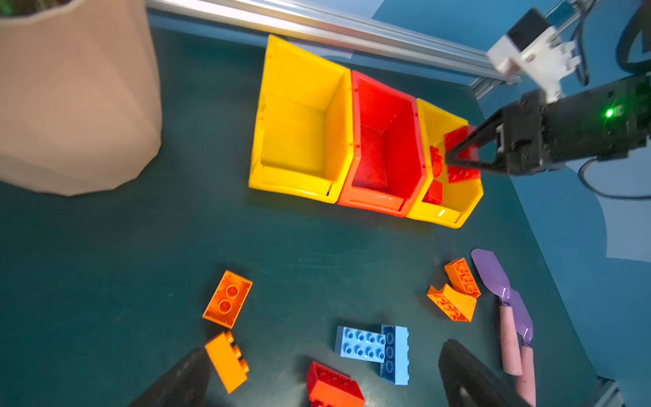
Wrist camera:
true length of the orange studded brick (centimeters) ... 4.9
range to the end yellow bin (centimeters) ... 37.9
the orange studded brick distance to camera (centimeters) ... 22.1
